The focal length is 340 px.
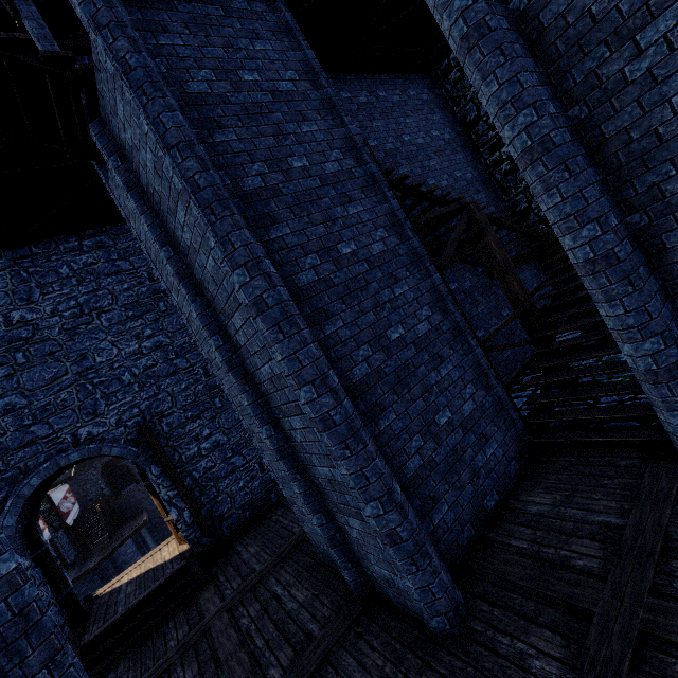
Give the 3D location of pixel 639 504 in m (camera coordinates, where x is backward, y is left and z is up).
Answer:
(-4.04, -3.58, -1.98)

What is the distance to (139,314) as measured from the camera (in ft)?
33.2

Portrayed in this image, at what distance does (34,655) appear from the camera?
323 cm

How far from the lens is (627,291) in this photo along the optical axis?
154 inches

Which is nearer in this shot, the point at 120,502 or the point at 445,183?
the point at 445,183

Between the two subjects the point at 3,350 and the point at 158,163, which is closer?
the point at 158,163

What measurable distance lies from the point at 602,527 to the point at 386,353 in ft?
11.0

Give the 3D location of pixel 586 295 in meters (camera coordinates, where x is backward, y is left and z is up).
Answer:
(-6.74, -4.92, 0.87)

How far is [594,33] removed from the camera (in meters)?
3.76

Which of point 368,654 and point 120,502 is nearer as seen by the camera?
point 368,654

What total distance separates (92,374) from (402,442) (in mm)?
8772

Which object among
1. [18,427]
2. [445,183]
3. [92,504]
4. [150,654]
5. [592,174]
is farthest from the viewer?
[92,504]

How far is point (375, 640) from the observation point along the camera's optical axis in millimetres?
4273

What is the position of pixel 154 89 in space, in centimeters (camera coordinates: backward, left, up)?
(-373, 204, 275)

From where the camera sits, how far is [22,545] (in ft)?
26.0

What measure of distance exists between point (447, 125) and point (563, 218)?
31.1 feet

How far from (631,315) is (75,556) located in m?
42.5

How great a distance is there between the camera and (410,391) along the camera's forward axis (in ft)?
16.6

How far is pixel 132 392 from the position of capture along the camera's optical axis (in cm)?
952

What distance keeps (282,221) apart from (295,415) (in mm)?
2660

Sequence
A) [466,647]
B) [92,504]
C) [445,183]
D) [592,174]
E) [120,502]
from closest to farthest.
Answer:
[466,647]
[592,174]
[445,183]
[92,504]
[120,502]

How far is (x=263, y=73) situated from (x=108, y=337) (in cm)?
797

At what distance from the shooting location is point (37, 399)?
27.9 ft
